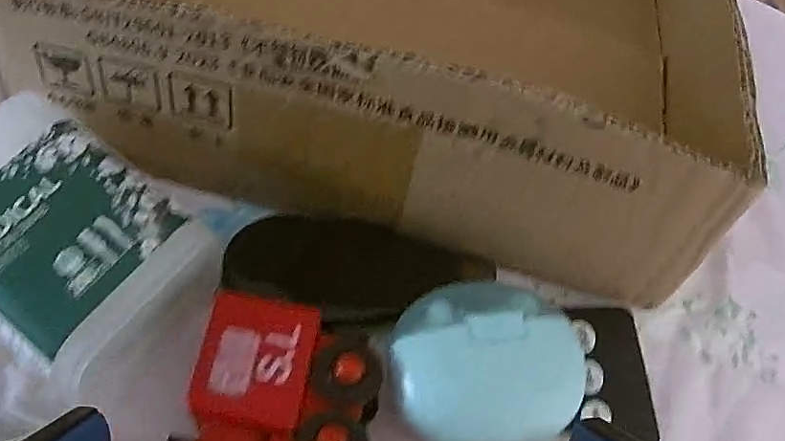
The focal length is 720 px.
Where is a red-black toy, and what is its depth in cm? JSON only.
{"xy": [282, 393], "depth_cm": 18.0}
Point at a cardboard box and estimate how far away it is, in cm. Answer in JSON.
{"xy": [554, 113], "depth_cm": 17.3}
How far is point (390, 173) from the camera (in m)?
0.21
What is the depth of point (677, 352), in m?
0.23
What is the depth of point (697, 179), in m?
0.17
